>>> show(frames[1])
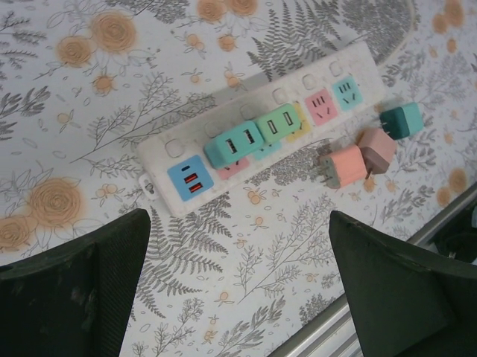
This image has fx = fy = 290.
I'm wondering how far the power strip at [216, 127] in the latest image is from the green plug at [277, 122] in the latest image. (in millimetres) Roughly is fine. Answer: approximately 62 mm
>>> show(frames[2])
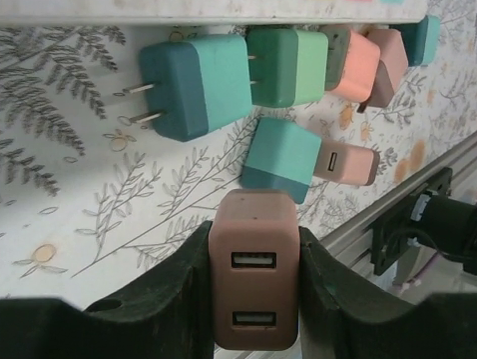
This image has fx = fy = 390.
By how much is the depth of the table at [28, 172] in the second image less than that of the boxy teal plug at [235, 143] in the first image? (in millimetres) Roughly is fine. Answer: 88 mm
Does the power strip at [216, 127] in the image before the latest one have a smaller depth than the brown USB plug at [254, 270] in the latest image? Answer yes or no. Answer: no
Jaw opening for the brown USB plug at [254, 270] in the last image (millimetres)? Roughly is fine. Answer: approximately 25 mm
